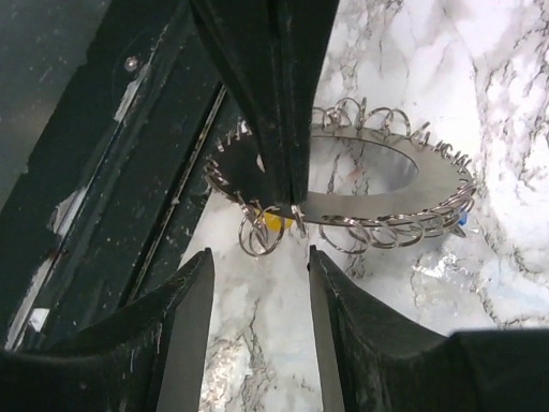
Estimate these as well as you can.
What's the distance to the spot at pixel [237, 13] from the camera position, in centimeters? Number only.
10.8

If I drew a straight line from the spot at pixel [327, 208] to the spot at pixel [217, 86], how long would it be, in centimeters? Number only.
19.1

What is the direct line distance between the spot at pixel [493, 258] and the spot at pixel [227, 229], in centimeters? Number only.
17.1

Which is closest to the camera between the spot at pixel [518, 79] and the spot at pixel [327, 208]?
spot at pixel [327, 208]

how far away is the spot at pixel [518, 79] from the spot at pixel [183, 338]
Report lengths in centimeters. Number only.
28.7

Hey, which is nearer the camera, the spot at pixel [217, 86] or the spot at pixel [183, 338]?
spot at pixel [183, 338]

